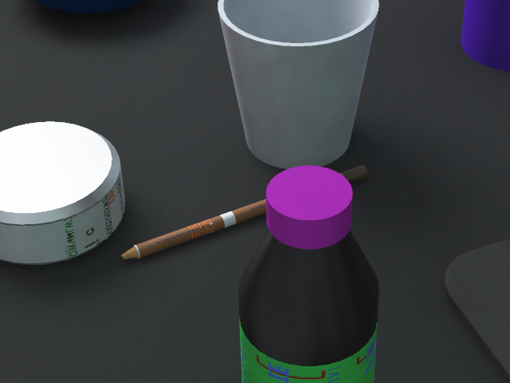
[request] does the bottle at [308, 287] sit further than 0.2 metres away from the lens
[reply] Yes
[request] How far from the camera would you say the pen at [216, 223] is, in metres?
[reply] 0.608
[request] In this picture, how far from the camera is the spot at pixel [103, 195], in metres?
[reply] 0.588
[request] Depth ordering question: the cup at [298, 79] in front of the spot at pixel [286, 194] relative to the camera?
[reply] No
